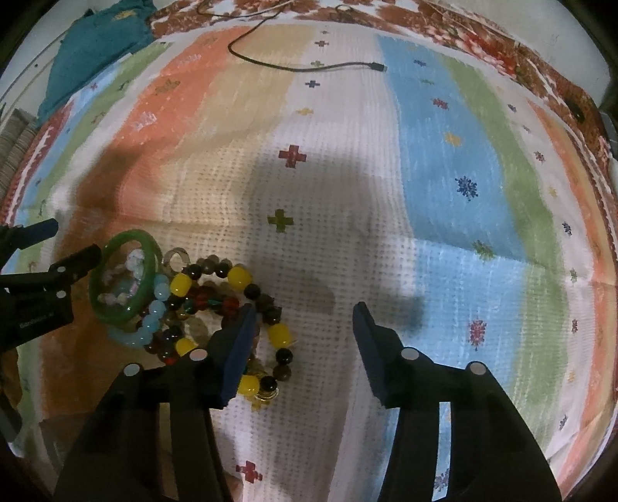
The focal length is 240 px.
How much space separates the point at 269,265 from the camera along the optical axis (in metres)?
0.142

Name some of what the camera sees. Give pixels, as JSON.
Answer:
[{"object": "pale bead bracelet", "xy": [152, 316]}, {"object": "small clear ring", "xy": [175, 255]}, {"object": "green bangle", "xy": [145, 241]}, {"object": "black cable", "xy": [301, 67]}]

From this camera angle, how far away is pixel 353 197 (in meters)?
0.150

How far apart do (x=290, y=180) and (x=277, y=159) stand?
2.2 centimetres

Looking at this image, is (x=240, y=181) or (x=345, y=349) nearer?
(x=345, y=349)

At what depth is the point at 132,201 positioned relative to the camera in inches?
6.22

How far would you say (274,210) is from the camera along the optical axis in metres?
0.150

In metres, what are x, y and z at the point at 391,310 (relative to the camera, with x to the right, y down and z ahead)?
(0.048, 0.033, 0.129)

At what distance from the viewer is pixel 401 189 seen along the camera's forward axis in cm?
15.8

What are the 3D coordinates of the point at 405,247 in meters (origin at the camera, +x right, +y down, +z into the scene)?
(0.058, -0.003, 0.134)

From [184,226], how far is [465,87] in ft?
1.280

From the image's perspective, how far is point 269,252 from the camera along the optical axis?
144 mm

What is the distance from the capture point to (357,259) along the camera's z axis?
0.453 ft

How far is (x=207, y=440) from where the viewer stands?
4.2cm

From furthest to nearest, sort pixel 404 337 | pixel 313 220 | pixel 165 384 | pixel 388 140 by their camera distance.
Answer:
pixel 388 140 → pixel 313 220 → pixel 404 337 → pixel 165 384

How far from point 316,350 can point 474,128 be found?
10.67 inches

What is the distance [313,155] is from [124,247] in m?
0.166

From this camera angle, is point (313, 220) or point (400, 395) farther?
point (313, 220)
